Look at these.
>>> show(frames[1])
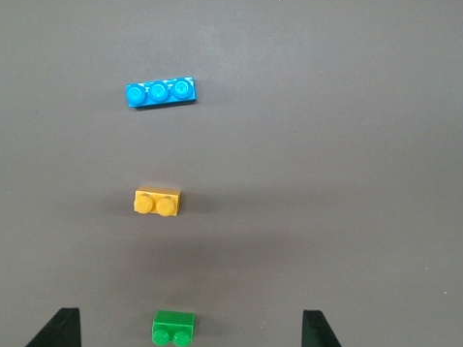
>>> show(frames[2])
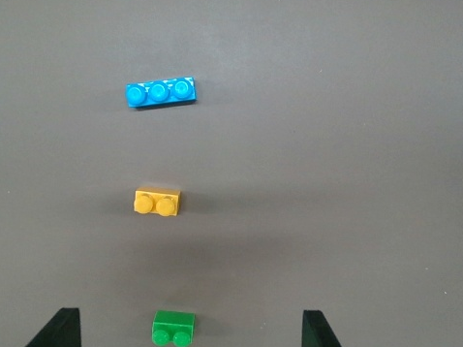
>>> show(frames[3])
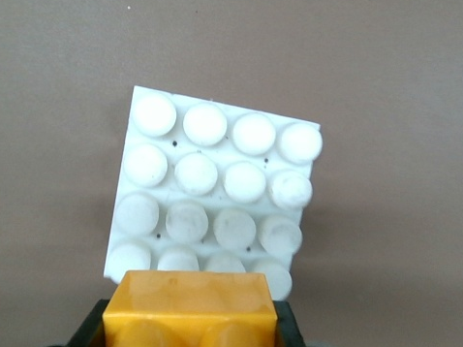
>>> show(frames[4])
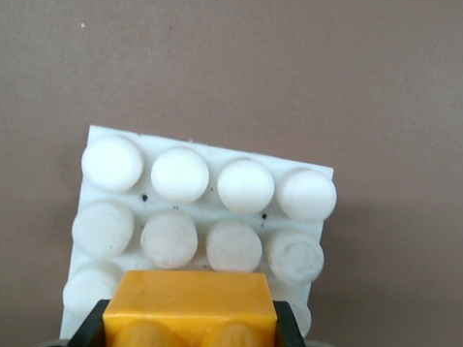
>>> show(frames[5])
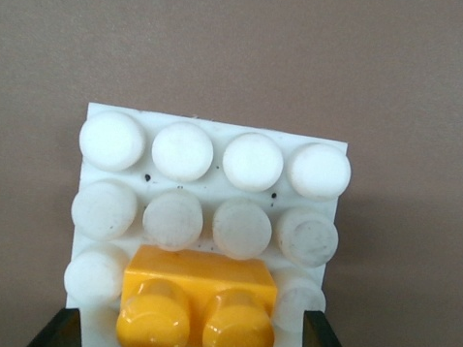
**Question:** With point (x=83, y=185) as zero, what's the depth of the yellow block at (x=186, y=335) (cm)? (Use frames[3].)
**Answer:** -11.3cm

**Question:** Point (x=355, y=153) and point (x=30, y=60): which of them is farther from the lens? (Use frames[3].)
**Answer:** point (x=355, y=153)

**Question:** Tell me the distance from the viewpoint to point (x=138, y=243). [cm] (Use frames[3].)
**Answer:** 23.9cm

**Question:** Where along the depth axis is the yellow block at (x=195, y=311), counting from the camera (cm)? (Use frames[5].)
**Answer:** 15.1cm

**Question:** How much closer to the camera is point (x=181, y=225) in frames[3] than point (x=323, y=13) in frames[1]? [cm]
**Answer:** 31.1cm

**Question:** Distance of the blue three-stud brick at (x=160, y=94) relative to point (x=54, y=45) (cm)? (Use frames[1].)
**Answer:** 18.1cm

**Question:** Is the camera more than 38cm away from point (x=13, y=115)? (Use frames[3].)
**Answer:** nope

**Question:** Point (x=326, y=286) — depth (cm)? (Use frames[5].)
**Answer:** 19.9cm

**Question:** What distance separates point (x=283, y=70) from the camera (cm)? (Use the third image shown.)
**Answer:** 25.6cm

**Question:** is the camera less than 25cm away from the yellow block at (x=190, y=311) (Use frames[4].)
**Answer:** yep

